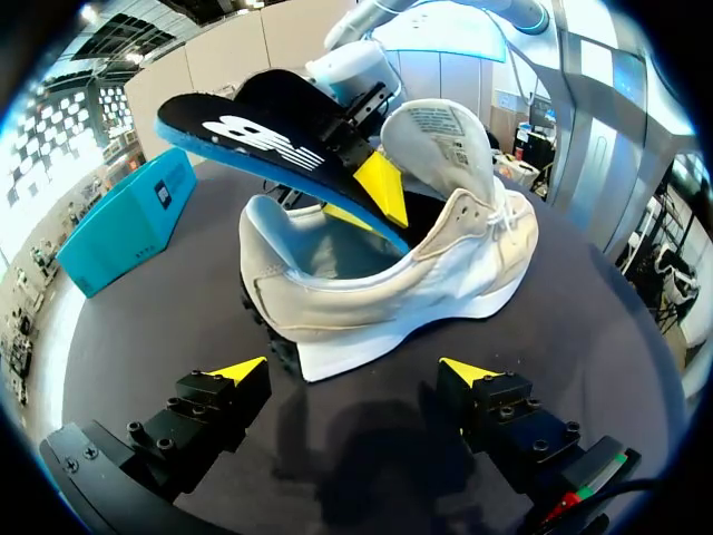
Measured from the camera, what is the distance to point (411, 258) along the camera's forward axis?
117 mm

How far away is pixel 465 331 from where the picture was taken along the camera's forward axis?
177 mm

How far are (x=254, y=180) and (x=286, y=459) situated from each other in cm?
50.1

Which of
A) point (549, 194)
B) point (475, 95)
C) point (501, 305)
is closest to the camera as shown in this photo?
point (501, 305)

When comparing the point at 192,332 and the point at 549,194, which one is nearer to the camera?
the point at 192,332

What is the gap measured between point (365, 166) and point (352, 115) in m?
0.065

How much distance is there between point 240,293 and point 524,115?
3.135m

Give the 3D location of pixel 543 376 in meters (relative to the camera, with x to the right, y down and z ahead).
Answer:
(0.156, 0.085, 0.134)

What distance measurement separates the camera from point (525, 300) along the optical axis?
0.612 ft

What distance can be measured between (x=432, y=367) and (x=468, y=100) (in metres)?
2.884

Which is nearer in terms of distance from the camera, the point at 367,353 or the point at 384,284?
the point at 384,284

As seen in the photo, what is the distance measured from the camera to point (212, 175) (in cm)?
55.2

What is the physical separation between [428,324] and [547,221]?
0.276 m

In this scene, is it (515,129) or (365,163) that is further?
(515,129)

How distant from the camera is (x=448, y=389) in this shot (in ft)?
0.315

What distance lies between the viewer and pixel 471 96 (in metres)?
1.827

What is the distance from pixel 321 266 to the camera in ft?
0.548

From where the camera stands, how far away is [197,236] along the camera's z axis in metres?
0.328

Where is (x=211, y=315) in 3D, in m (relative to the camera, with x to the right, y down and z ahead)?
(-0.152, 0.046, 0.214)

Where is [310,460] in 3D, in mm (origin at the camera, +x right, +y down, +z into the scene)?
(-30, 128, 121)

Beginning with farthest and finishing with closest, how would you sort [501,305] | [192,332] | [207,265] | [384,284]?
1. [207,265]
2. [192,332]
3. [501,305]
4. [384,284]

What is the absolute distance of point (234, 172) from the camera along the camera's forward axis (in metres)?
0.526

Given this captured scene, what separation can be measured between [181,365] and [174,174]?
1.510 feet
